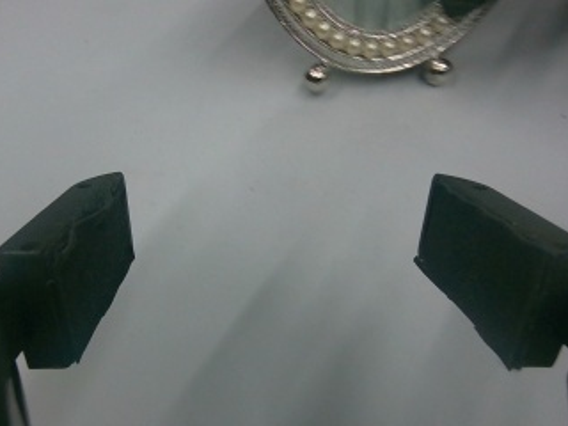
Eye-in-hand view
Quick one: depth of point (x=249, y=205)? 158 mm
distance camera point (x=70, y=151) 178 mm
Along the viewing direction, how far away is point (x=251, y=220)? 154 mm
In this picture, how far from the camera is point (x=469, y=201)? 86 mm
